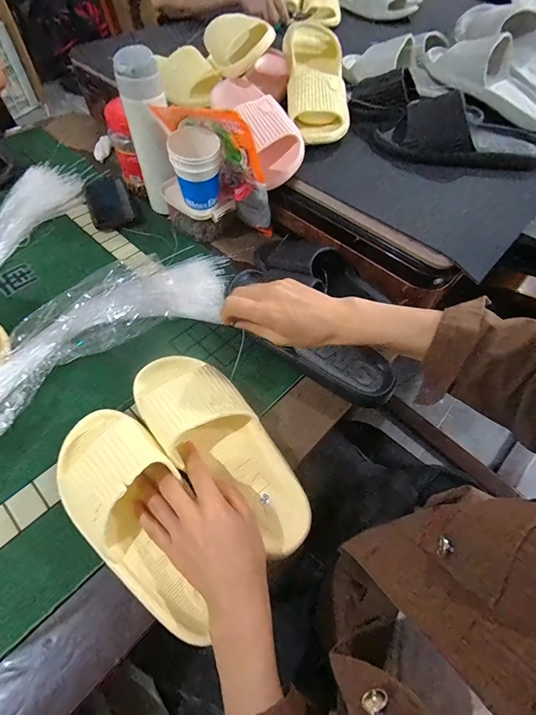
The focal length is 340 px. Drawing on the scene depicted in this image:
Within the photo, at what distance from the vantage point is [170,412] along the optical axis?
0.353m

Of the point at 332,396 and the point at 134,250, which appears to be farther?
the point at 134,250

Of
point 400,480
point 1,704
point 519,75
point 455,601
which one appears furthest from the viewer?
point 519,75

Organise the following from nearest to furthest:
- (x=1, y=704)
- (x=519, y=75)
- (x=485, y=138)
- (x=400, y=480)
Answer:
(x=1, y=704) < (x=400, y=480) < (x=485, y=138) < (x=519, y=75)

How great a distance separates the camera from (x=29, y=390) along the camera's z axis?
404 millimetres

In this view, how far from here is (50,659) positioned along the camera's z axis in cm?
29.4

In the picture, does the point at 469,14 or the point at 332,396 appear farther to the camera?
the point at 469,14

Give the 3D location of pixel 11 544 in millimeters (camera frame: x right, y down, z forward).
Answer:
(-257, 187, 341)

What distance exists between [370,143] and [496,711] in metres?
0.718

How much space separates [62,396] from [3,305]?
201 mm

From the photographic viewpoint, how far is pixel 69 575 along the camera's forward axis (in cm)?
32.8

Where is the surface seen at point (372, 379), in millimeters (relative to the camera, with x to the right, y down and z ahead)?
(136, 28, 442)

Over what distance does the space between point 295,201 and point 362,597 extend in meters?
0.547

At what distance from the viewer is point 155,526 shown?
326mm

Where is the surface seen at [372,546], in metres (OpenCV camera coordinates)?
(0.101, 0.181, 0.326)

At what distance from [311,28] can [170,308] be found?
578mm

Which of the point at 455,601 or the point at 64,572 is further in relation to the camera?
the point at 64,572

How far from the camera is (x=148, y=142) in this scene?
541 millimetres

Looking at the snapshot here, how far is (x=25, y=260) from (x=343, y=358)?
0.544 metres

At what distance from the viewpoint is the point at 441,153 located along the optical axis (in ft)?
1.855

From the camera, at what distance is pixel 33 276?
552 mm

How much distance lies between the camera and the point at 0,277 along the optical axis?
54.2cm

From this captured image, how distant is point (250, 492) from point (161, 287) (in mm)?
305
